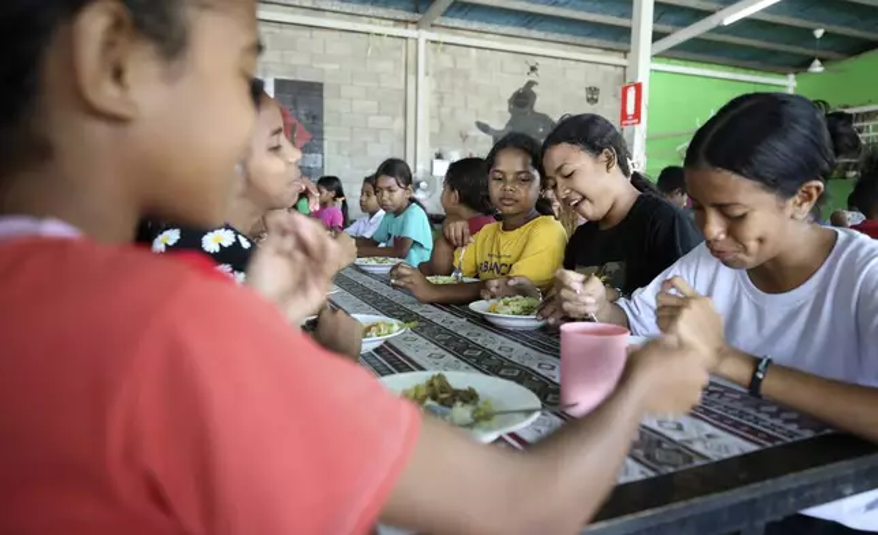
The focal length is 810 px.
**How broad is the pink plastic cup seen at 591,363, in millimetres? Answer in JSON.**
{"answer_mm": 85}

**Figure out the length of the plate of rice and vegetables seen at 469,400. (Unit: millimetres) Answer in JSON.**
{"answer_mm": 220}

**Along its longest axis, how long is the pink plastic cup seen at 591,363, in millimetres? Answer in JSON.**
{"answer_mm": 129}

**Okay, and how long is the white ceramic plate seen at 486,392, in millimetres? Answer in JSON.**
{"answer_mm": 223}

**The white ceramic plate seen at 486,392 is how far from the camera, in millimetres? Answer in JSON.**
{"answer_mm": 1147}

